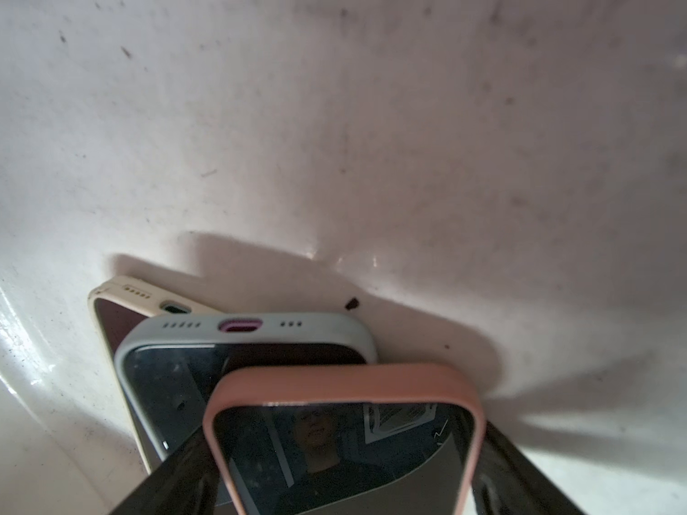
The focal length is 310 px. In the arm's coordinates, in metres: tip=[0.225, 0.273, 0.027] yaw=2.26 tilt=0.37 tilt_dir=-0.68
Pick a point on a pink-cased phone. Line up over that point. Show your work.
Pink-cased phone: pixel (342, 472)
Spot straight below the gripper: (341, 441)
Offset right in the picture ≈ 0.004 m
Offset up in the picture ≈ -0.002 m
Picture right, in the arm's axes = (cos(yaw), sin(yaw)) = (cos(2.26), sin(2.26)) = (-0.636, 0.772)
Picture up, in the arm's axes = (-sin(yaw), cos(yaw)) = (-0.772, -0.636)
Move = offset right × picture right + offset up × picture up = 0.004 × (-0.636, 0.772) + (-0.002) × (-0.772, -0.636) = (-0.001, 0.004) m
New position = tip + move = (0.225, 0.273) + (-0.001, 0.004) = (0.224, 0.277) m
Length of the move = √((-0.001)² + 0.004²) = 0.004 m
Lined up before moving (within 0.02 m)? 0.004 < 0.02, so yes
